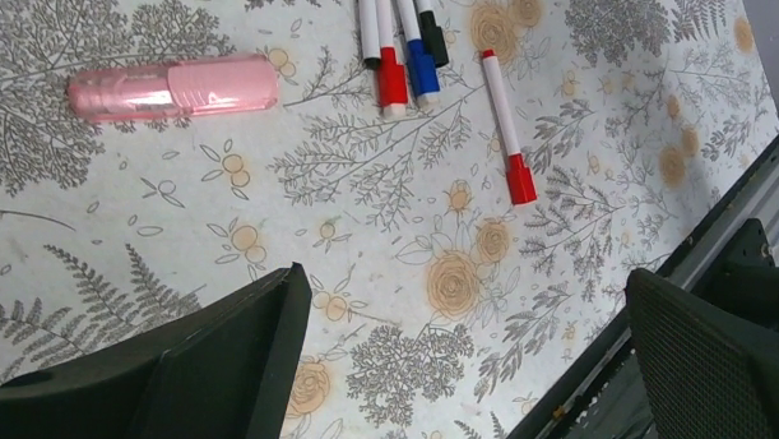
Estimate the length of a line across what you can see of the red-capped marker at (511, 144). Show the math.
Actual size ≈ 10.4 cm
Opposite edges: (489, 50), (525, 203)
Size in the image = √((525 − 489)² + (203 − 50)²) = 157 px
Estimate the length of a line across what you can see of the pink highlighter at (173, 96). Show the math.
Actual size ≈ 2.3 cm
Opposite edges: (170, 64), (176, 116)
Size in the image = √((176 − 170)² + (116 − 64)²) = 52 px
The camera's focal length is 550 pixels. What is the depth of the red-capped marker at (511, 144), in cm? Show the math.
Depth = focal length × actual size ÷ size in the image = 550 × 10.4 ÷ 157 = 36.4 cm
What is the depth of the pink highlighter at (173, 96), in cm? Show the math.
Depth = focal length × actual size ÷ size in the image = 550 × 2.3 ÷ 52 = 24.3 cm
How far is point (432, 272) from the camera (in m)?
0.33
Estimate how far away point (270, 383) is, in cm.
12.0
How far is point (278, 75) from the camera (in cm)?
28.5
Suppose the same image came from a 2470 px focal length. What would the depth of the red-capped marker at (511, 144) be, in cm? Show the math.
Depth = focal length × actual size ÷ size in the image = 2470 × 10.4 ÷ 157 = 163.6 cm
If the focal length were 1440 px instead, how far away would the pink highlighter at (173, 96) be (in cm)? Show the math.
Depth = focal length × actual size ÷ size in the image = 1440 × 2.3 ÷ 52 = 63.7 cm
